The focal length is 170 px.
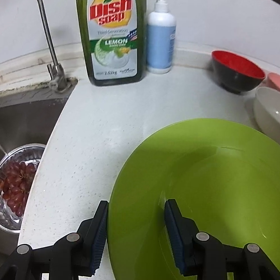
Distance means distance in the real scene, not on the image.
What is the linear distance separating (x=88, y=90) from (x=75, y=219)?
0.749 feet

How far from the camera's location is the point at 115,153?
0.207 m

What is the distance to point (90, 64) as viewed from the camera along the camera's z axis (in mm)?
268

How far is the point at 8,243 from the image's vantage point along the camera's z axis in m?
0.266

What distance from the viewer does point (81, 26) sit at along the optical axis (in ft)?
0.712

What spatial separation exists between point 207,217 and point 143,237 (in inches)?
2.22

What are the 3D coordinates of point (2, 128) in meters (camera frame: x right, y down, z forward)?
(-0.381, -0.045, 0.372)

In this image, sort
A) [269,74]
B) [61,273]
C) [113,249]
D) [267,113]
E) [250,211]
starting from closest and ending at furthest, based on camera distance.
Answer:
[61,273]
[113,249]
[250,211]
[267,113]
[269,74]

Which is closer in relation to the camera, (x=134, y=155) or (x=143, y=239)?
(x=143, y=239)

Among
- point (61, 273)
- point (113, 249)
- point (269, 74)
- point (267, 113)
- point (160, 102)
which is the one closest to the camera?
point (61, 273)

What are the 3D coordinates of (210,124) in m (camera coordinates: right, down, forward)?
(0.068, -0.016, 0.158)

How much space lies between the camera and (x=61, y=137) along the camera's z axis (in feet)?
0.740

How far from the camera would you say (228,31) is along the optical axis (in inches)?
12.00

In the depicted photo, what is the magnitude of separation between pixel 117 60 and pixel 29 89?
0.242 metres

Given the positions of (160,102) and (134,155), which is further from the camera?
(160,102)

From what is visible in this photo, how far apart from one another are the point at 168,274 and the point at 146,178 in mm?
70

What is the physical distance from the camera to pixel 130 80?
306mm

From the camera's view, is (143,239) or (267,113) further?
(267,113)

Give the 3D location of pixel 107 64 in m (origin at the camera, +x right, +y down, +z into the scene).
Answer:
(-0.053, -0.128, 0.270)

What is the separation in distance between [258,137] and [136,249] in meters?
0.162

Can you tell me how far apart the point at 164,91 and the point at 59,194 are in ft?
0.768

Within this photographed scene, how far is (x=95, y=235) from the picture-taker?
0.076 m

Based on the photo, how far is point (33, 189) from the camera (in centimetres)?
17.2
